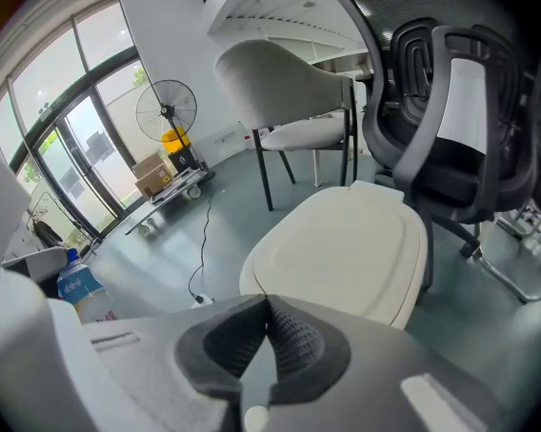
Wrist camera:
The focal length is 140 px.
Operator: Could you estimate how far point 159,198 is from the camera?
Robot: 1.298 m.
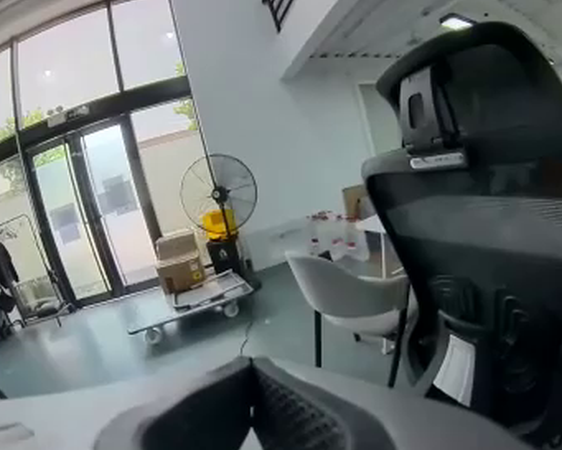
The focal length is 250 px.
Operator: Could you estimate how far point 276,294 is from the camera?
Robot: 2.362 m.
